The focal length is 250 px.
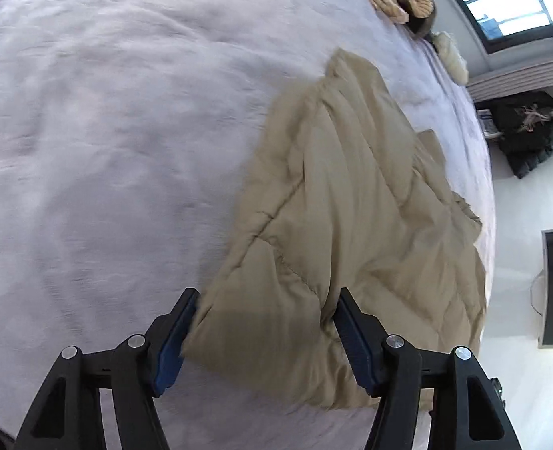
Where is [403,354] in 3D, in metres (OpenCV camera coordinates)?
(0.042, 0.042, 0.065)

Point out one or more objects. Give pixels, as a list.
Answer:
- beige quilted jacket (349,203)
- lavender bedspread (84,135)

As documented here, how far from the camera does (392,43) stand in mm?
399

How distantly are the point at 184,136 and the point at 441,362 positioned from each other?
198 millimetres

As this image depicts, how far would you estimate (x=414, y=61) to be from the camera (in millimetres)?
459

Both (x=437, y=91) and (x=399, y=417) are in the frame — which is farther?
(x=437, y=91)

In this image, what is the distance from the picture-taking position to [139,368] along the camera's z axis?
0.06 m

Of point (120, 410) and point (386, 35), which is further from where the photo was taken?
point (386, 35)

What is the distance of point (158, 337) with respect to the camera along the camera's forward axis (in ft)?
0.24

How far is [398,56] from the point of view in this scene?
39.4cm

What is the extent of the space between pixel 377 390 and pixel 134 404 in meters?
0.07

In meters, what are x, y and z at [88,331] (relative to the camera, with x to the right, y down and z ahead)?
(-0.125, 0.071, 0.118)

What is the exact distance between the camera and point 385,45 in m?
0.37

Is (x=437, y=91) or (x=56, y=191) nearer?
(x=56, y=191)

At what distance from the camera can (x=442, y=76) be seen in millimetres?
613

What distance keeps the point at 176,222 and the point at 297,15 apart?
30.0 cm

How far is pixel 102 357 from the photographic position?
0.06m

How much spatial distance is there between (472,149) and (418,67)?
0.42 metres
